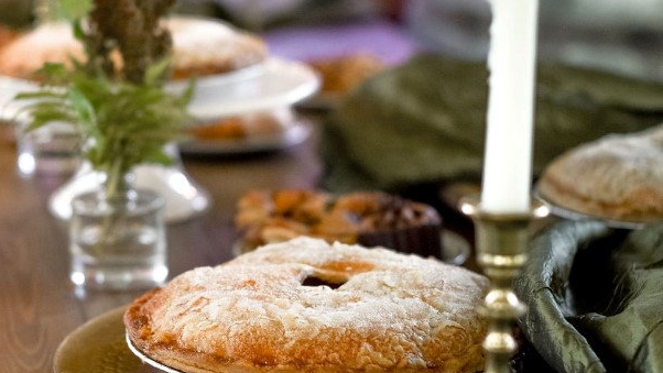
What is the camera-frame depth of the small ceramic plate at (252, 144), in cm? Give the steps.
Opposite edges: (183, 155), (309, 131)
Physical size across the line of sight ≈ 17.0 cm
Apparent size = √((309 - 183)² + (155 - 131)²) = 128 px
Focal length ≈ 1470 px
Depth = focal length × physical size / apparent size = 1470 × 17.0 / 128 = 195.2 cm
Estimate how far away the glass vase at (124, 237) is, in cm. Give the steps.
Opposite edges: (125, 180), (125, 291)
Physical size across the line of sight ≈ 10.3 cm
Apparent size = 291 - 180 = 111 px
Depth = focal length × physical size / apparent size = 1470 × 10.3 / 111 = 136.4 cm
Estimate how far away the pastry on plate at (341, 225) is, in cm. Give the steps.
Opposite edges: (235, 219), (441, 227)
Physical size across the line of sight ≈ 19.2 cm
Apparent size = √((441 - 235)² + (227 - 219)²) = 206 px
Depth = focal length × physical size / apparent size = 1470 × 19.2 / 206 = 137.0 cm
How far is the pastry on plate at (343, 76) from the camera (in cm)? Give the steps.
Opposite edges: (320, 91), (386, 66)
Physical size across the line of sight ≈ 10.8 cm
Apparent size = √((386 - 320)² + (91 - 66)²) = 71 px
Depth = focal length × physical size / apparent size = 1470 × 10.8 / 71 = 223.6 cm
